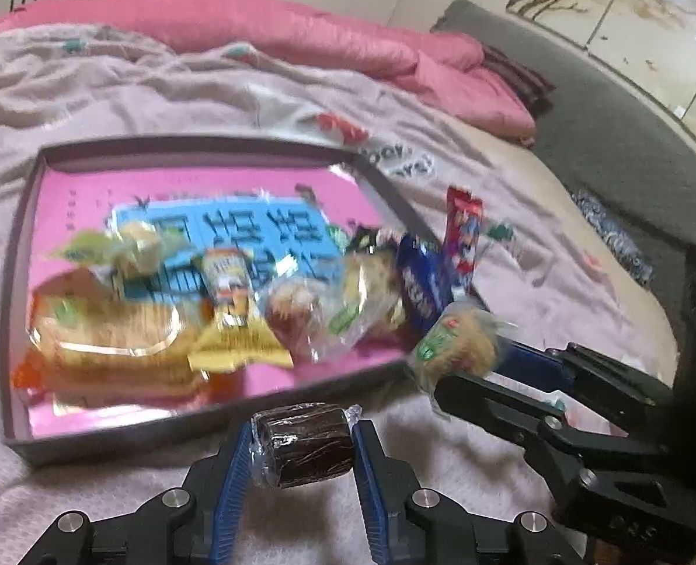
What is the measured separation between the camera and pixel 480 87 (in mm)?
1222

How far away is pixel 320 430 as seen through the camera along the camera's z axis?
0.345ft

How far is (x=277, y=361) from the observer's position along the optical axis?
0.136m

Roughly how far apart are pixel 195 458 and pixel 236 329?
0.203 feet

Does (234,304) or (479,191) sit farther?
(479,191)

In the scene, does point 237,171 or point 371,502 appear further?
point 237,171

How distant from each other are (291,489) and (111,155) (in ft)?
0.879

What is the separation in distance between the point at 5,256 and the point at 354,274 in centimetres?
20.5

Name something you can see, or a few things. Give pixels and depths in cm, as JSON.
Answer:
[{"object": "bread pack", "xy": [108, 340], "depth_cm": 12.5}, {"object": "grey tray", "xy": [120, 442], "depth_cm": 11.0}, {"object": "brown wrapped cake", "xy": [304, 443], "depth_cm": 10.0}, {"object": "yellow packet", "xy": [231, 299], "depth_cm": 14.2}]

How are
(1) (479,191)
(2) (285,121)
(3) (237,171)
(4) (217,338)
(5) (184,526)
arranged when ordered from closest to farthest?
1. (5) (184,526)
2. (4) (217,338)
3. (3) (237,171)
4. (2) (285,121)
5. (1) (479,191)

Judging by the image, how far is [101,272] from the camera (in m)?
0.173

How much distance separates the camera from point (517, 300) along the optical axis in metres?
0.338

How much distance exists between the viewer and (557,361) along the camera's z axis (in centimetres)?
15.3

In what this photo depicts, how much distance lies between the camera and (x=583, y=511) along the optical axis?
0.249 feet

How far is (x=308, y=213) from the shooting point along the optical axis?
0.293 m

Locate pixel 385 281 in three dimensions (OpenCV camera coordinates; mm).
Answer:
(23, -1, 221)

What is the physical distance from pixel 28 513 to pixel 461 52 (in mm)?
1768

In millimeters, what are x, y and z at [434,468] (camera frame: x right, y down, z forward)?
(53, 105, 183)
